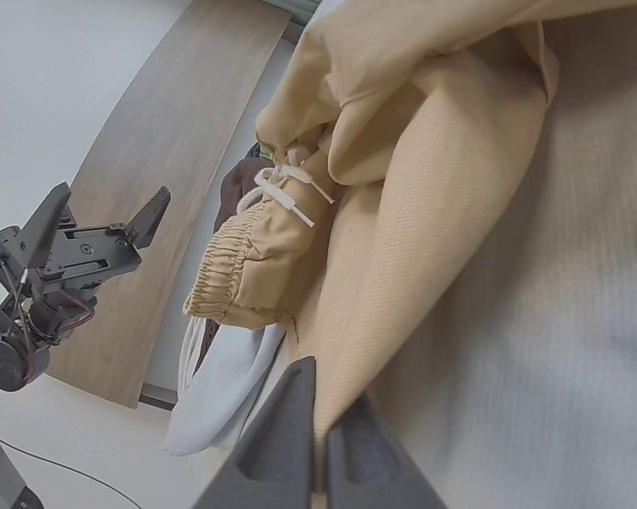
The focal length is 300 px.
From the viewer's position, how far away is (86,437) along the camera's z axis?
28.36 inches

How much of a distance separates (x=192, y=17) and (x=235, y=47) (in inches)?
9.00

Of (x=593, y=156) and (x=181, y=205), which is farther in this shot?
(x=181, y=205)

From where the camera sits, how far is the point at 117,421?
0.761 m

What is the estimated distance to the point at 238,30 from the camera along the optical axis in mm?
944

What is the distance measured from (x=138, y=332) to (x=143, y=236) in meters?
0.649

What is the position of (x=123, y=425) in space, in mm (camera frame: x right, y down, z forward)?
(-568, 528, 766)

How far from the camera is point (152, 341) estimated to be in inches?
30.97

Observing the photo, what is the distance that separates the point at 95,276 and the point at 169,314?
66.4cm

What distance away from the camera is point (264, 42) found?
38.52 inches

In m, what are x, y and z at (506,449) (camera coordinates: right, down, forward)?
(0.057, 0.062, 0.078)

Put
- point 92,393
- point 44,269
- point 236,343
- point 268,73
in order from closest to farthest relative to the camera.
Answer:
1. point 44,269
2. point 236,343
3. point 92,393
4. point 268,73

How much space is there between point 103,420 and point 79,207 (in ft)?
2.086

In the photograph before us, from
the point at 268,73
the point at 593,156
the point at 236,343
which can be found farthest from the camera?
the point at 268,73

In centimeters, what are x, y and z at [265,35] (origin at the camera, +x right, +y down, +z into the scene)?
(-20.9, -84.5, 98.2)

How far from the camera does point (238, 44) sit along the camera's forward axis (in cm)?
94.3

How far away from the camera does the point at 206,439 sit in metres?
0.295

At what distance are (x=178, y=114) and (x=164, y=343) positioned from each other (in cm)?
71.1

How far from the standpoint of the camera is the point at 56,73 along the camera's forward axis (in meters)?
0.730

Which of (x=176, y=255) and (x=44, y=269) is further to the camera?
(x=176, y=255)

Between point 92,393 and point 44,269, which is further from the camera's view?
point 92,393

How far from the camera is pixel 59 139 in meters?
0.740

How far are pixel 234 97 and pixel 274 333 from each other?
3.025 ft
